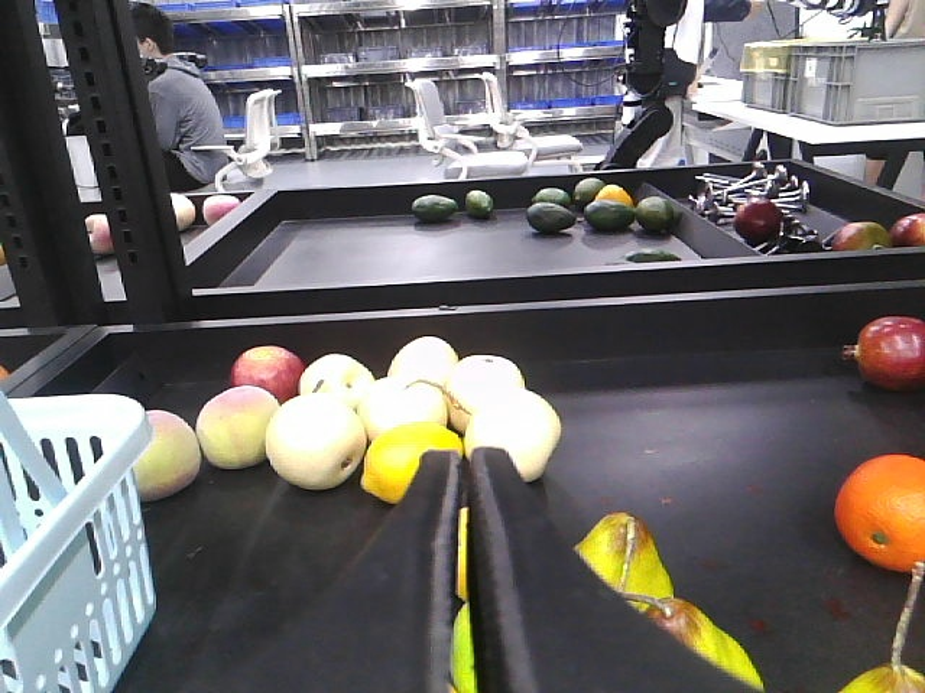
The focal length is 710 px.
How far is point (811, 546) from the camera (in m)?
0.53
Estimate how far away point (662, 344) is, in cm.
84.6
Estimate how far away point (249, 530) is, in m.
0.59
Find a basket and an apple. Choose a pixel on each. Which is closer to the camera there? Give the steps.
Basket: at (75, 571), depth ≈ 38.5 cm
Apple: at (315, 436), depth ≈ 60.4 cm
Comparison: 38.5 < 60.4
Closer to the camera: basket
